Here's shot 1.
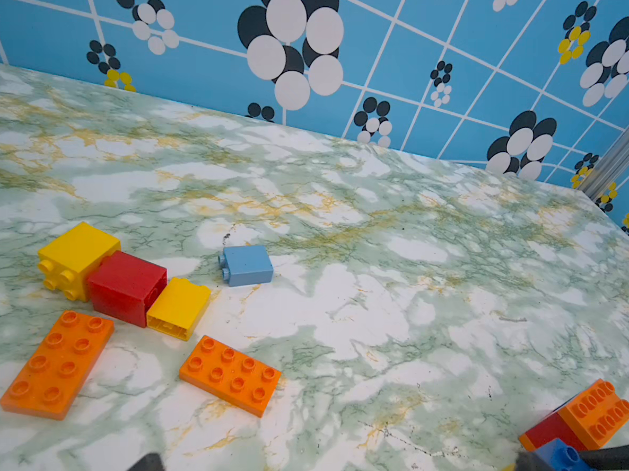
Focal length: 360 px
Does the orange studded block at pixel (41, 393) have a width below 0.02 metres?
no

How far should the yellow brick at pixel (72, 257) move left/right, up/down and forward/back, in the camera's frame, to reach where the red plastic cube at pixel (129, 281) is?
right: 0.039 metres / down: 0.016 metres / forward: 0.002 metres

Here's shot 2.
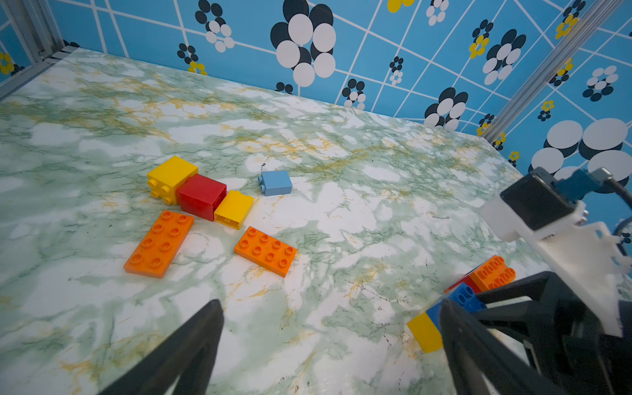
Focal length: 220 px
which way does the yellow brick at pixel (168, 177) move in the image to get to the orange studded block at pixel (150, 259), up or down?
down

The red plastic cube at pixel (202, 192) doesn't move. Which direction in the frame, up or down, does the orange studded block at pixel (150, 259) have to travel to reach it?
up

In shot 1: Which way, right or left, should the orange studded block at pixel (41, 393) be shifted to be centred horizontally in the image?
right

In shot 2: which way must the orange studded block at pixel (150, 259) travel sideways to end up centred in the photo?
right

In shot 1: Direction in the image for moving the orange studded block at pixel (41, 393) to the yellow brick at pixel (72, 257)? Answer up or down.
up

